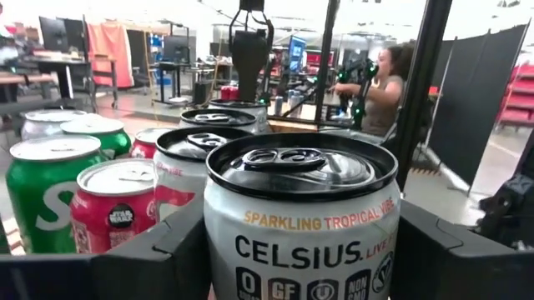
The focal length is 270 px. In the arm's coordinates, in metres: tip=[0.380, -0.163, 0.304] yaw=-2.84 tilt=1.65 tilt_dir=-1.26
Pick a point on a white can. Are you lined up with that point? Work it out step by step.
White can: pixel (302, 224)
Going straight down, the gripper lands at: (293, 199)
Error right in the image: about -0.004 m
Error up in the image: about -0.045 m
Image right, in the arm's axes = (cos(yaw), sin(yaw)) = (cos(-2.84), sin(-2.84)) = (-0.955, -0.297)
Image up, in the arm's axes = (-sin(yaw), cos(yaw)) = (0.297, -0.955)
Move = error right * image right + error up * image up = -0.004 * (-0.955, -0.297) + (-0.045) * (0.297, -0.955) = (-0.010, 0.044) m
New position = tip + move = (0.380, -0.163) + (-0.010, 0.044) = (0.370, -0.119) m
Length of the move = sqrt((-0.010)^2 + 0.044^2) = 0.045 m
Lined up (within 0.02 m)? 0.045 >= 0.02, so no
